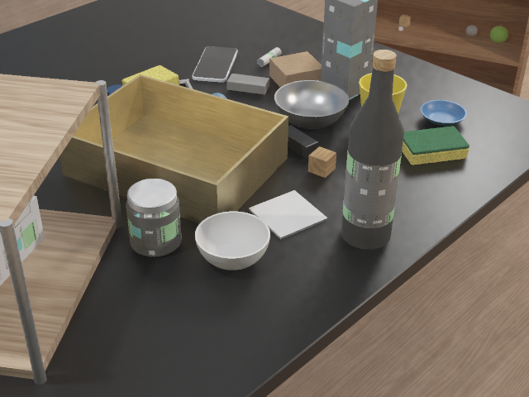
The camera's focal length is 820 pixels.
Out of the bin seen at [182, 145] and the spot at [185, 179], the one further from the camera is the bin seen at [182, 145].
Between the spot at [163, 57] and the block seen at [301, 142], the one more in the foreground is the block seen at [301, 142].
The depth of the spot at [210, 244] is 1.2 m.
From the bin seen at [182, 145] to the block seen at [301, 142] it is 0.2 m.
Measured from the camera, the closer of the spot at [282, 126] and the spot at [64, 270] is the spot at [64, 270].
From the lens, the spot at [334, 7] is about 1.5 m away.
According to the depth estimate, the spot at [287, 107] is 1.5 m from the camera.
